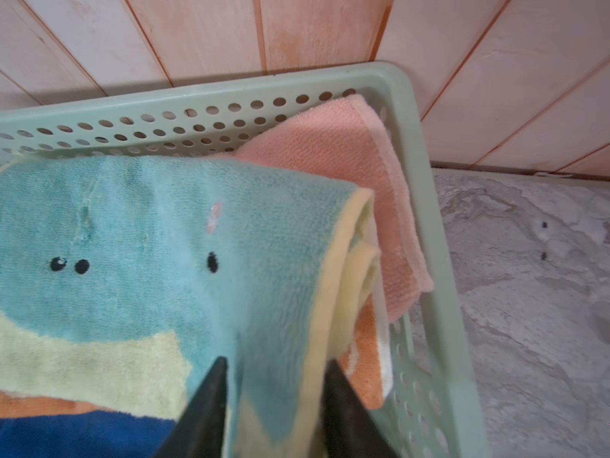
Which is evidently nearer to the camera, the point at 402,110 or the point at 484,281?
the point at 402,110

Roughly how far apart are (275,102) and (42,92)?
20.8 centimetres

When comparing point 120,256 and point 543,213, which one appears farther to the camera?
point 543,213

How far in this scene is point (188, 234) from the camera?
131 mm

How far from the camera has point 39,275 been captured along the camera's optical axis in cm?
13.9

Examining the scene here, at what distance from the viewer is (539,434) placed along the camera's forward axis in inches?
7.74

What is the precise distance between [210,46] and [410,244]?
0.514 ft

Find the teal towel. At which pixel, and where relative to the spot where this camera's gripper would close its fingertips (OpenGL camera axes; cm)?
[147,245], offset (-8.1, 4.0, -4.8)

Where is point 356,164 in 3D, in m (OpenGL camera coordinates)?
(0.026, 0.033, -0.141)

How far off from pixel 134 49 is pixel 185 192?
102 mm

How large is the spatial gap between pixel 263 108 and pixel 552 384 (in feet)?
0.875

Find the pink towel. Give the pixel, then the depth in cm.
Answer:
(353, 159), 14.1 cm

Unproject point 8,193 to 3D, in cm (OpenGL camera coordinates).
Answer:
(-18.8, 2.1, -14.0)

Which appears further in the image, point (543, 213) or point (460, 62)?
point (543, 213)

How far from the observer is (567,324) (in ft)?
0.692

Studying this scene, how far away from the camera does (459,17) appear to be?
13.4 centimetres

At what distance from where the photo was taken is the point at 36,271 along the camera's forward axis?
0.139m

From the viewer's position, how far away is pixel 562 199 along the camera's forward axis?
0.751 ft

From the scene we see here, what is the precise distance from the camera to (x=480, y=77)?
6.52 inches
